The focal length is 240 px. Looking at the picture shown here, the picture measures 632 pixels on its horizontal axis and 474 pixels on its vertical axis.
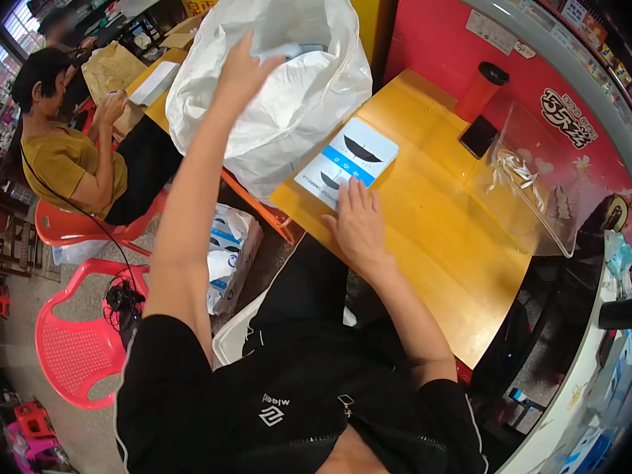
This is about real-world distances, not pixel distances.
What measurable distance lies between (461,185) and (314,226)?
356mm

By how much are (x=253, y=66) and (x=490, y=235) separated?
1.858ft

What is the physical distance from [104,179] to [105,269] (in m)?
0.32

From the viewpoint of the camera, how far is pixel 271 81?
35.1 cm

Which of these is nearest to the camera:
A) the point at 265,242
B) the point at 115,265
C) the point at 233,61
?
the point at 233,61

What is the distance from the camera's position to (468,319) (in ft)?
1.43

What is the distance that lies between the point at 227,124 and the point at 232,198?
889 millimetres

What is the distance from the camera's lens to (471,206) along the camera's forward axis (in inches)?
18.62

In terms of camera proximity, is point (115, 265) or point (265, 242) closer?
point (115, 265)

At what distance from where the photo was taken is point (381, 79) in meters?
0.70

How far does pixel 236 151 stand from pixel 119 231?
74.7 cm

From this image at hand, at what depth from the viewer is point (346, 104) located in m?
0.51

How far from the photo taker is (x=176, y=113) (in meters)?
0.37

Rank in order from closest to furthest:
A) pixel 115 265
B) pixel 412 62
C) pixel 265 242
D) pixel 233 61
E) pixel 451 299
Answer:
pixel 233 61
pixel 451 299
pixel 412 62
pixel 115 265
pixel 265 242

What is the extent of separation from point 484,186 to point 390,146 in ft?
0.86

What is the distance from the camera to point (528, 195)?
0.47m

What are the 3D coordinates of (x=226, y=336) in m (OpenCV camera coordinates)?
(-0.251, 0.283, 0.617)

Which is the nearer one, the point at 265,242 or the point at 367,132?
the point at 367,132

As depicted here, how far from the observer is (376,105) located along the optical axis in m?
0.54

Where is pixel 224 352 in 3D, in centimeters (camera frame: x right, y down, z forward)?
(-26.0, 33.2, 60.7)

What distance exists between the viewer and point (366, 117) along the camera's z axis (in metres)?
0.54

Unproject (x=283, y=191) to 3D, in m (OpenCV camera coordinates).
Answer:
(-0.068, -0.095, 0.504)
